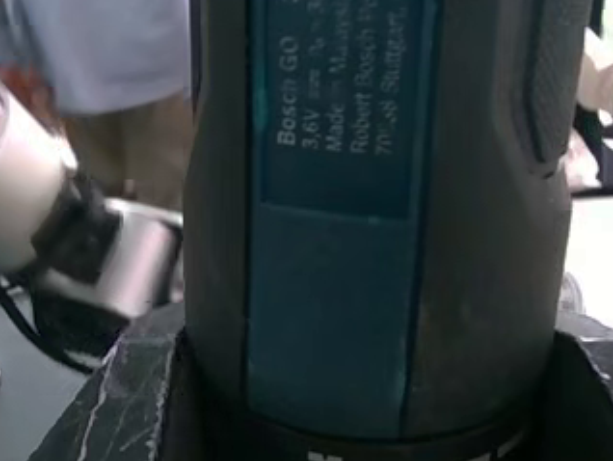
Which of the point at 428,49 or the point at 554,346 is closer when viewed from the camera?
the point at 428,49

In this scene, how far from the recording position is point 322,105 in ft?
0.202

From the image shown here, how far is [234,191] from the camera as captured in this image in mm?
67

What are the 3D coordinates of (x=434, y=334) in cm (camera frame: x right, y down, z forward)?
(1.1, 0.9, 6.6)

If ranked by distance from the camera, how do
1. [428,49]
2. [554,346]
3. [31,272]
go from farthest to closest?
[31,272] > [554,346] > [428,49]

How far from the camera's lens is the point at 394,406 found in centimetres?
6.8

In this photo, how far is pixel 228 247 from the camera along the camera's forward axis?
0.225ft

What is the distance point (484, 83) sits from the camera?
0.198 feet

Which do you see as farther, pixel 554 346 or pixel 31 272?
pixel 31 272

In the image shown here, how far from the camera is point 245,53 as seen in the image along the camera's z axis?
0.063m

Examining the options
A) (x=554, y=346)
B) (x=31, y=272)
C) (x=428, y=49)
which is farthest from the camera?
(x=31, y=272)

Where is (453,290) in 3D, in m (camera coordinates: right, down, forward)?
(0.013, 0.005, 0.065)

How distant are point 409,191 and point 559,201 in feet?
0.052

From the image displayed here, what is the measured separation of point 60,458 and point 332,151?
35mm

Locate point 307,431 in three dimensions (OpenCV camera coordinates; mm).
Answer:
(0, 19, 71)

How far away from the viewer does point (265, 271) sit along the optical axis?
68 millimetres

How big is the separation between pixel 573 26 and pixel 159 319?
0.053 metres

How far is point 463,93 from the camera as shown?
6.0cm

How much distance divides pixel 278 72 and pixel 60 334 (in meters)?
0.302

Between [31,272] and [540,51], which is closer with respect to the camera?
[540,51]

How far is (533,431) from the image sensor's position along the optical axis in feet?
0.263

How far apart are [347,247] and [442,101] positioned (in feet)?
0.047
